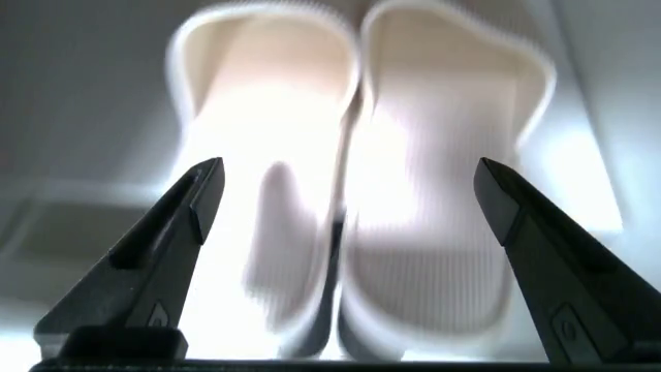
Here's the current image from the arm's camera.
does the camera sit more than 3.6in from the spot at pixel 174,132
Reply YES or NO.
YES
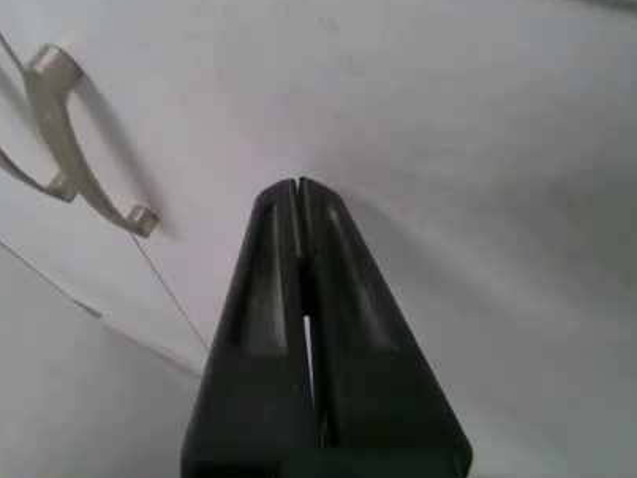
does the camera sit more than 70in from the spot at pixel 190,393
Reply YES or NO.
NO
